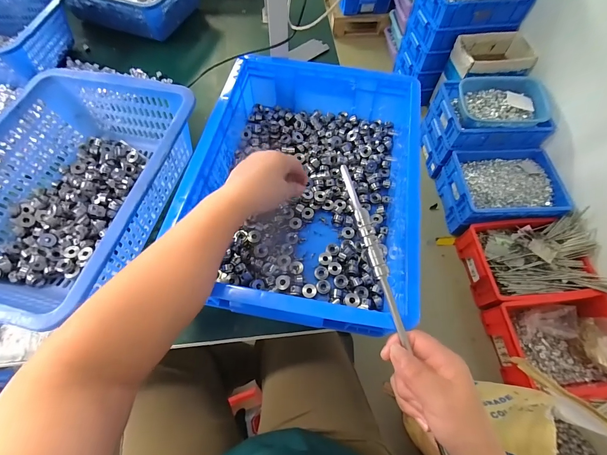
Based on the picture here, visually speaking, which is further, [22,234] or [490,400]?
[490,400]

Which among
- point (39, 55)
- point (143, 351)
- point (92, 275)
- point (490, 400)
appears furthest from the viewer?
point (490, 400)

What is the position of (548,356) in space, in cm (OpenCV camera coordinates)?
(91.4, 48.3, 111.5)

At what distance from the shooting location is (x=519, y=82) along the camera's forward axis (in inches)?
52.02

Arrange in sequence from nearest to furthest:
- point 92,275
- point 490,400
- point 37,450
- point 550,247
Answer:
point 37,450 → point 92,275 → point 490,400 → point 550,247

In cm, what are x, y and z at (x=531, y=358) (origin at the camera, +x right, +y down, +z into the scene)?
(86.1, 49.5, 113.2)

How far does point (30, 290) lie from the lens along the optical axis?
0.408 meters

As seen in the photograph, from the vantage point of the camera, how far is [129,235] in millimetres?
401

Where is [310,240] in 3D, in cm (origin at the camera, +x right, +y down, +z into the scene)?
(1.1, 2.0, 46.6)

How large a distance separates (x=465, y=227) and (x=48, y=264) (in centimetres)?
135.2

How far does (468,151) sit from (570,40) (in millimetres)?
683

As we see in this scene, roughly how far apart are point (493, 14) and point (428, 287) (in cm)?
123.5

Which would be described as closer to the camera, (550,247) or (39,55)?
(39,55)

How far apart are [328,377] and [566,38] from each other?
1799mm

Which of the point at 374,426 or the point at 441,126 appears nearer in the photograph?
the point at 374,426

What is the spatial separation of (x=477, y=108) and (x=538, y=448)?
130.9 cm

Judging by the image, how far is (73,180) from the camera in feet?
1.556

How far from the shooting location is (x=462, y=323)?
1199 mm

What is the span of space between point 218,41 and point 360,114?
1.387 feet

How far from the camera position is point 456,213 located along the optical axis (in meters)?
1.312

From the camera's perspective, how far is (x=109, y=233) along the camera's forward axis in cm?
34.0

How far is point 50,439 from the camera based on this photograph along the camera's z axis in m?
0.208

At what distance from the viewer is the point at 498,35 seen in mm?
1461
